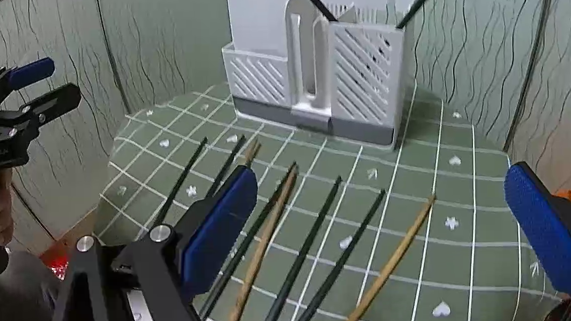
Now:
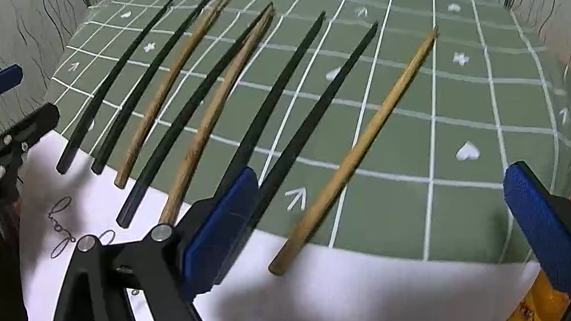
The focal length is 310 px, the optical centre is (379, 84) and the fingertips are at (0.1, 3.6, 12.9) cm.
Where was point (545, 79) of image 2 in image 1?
[520, 240]
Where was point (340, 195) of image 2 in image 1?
out of view
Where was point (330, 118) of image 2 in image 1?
[341, 281]
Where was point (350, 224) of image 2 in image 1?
out of view
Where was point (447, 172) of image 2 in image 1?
out of view
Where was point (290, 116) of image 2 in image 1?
[312, 278]
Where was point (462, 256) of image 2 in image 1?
out of view
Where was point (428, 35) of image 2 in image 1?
[426, 201]
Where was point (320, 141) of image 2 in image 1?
[334, 298]
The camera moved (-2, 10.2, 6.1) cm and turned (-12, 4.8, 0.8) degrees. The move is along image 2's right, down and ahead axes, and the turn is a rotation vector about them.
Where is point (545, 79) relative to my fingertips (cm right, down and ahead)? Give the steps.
In image 1: (520, 240)
Lens distortion: too large to triangulate
Depth ≈ 24.4 cm
Right of the camera ≈ 14.6 cm
Down from the camera ≈ -0.4 cm
Offset = (right, down, depth) - fingertips = (14.6, -0.4, 24.4) - (0.1, 3.6, 12.9) = (14.5, -4.0, 11.5) cm
Is that point where the fingertips would close? no
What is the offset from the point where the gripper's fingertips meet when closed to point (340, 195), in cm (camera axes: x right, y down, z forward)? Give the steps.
In image 1: out of view, so can't triangulate
Depth ≈ 16.4 cm
Right of the camera ≈ -2.1 cm
Down from the camera ≈ 6.2 cm
Offset = (right, down, depth) - fingertips = (-2.1, 6.2, 16.4) - (0.1, 3.6, 12.9) = (-2.2, 2.6, 3.5) cm
Is that point where the fingertips would close? no
